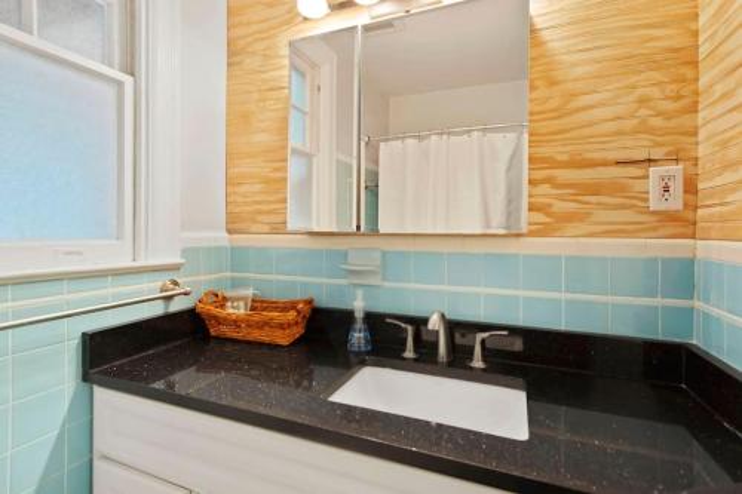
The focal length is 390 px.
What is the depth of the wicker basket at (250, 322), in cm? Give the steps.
Endpoints: (194, 308), (310, 317)
Physical span ≈ 36.5 cm
Span in pixels = √((310 − 194)² + (317 − 308)²) = 116 px
Depth = focal length × physical span / span in pixels = 390 × 36.5 / 116 = 122.7 cm
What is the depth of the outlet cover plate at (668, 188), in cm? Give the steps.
Endpoints: (665, 165), (665, 211)
Physical span ≈ 10.8 cm
Span in pixels = 211 − 165 = 46 px
Depth = focal length × physical span / span in pixels = 390 × 10.8 / 46 = 91.6 cm
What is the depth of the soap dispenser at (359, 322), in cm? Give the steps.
Endpoints: (359, 288), (359, 353)
Physical span ≈ 19.4 cm
Span in pixels = 353 − 288 = 65 px
Depth = focal length × physical span / span in pixels = 390 × 19.4 / 65 = 116.4 cm
